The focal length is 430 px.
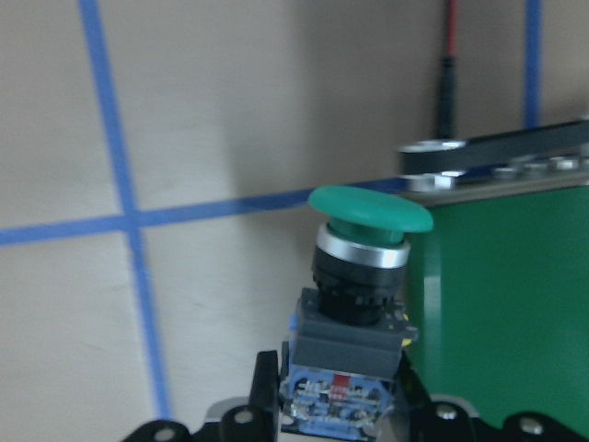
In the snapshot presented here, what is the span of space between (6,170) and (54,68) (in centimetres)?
6.3

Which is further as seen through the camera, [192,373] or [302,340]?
[192,373]

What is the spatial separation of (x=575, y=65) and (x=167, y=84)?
0.235m

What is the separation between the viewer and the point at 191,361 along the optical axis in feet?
0.887

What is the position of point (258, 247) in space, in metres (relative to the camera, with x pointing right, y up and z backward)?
(-0.023, -0.015, -0.257)

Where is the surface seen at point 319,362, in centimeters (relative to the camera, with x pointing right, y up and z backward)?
(0.7, -4.4, -13.4)

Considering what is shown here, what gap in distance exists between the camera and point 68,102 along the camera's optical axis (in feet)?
0.756

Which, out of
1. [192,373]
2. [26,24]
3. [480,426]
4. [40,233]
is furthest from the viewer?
[192,373]

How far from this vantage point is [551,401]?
225 millimetres

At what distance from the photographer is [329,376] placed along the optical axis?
0.135 m

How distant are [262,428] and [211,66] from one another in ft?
0.621

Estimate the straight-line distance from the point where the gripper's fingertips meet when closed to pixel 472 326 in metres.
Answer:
0.103

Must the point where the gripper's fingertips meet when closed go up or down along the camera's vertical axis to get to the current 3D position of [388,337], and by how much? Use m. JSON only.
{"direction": "up", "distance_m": 0.022}

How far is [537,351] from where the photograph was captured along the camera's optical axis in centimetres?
22.4

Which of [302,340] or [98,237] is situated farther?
[98,237]

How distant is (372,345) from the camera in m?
0.133

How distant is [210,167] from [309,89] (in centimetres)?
7.1

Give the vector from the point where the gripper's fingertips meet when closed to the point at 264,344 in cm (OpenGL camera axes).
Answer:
(-3.3, -2.0, -11.2)

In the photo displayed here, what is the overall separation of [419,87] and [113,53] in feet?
0.554

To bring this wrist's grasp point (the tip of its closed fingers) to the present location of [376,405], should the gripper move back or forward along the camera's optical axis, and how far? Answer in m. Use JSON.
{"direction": "back", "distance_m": 0.023}

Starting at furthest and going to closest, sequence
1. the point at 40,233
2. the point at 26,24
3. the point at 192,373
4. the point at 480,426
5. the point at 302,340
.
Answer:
the point at 192,373, the point at 40,233, the point at 26,24, the point at 302,340, the point at 480,426

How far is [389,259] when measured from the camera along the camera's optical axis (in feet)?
0.435

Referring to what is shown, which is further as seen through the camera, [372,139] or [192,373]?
[192,373]

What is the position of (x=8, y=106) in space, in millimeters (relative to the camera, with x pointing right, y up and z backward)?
(-155, 63, -228)

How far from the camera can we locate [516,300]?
0.220 metres

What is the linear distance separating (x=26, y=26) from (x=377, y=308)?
0.227 metres

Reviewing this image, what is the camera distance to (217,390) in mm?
277
